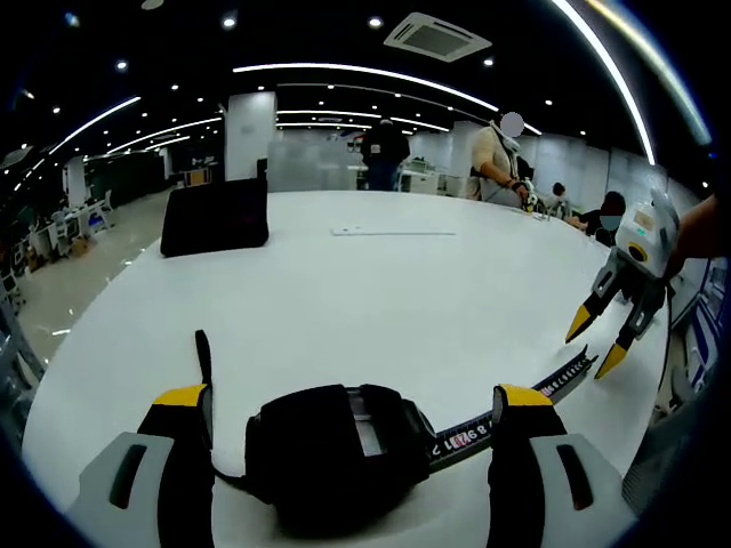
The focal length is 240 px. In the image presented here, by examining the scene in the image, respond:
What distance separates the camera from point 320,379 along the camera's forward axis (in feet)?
0.616

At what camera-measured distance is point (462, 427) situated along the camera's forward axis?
0.143 metres

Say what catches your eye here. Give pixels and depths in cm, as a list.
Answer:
- case (331, 451): 6.5 cm

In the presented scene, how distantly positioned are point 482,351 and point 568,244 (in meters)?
0.875

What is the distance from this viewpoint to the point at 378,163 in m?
2.557

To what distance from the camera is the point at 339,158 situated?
1.222 m

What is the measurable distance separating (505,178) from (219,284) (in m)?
1.487

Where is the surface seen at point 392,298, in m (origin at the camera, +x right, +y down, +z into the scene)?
(0.039, 0.025, 0.303)

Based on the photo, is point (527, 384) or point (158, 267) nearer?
point (527, 384)

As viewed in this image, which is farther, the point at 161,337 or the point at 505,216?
the point at 505,216

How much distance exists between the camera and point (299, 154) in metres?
1.147

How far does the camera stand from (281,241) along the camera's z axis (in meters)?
0.457

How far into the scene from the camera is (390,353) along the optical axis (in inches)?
8.65

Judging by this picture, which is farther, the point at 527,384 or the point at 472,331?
the point at 472,331

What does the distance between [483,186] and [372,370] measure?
4.718ft

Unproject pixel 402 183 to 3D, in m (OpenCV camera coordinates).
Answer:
(0.585, -1.369, 3.244)

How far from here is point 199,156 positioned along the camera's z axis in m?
3.821

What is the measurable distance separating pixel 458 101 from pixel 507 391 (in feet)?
19.637
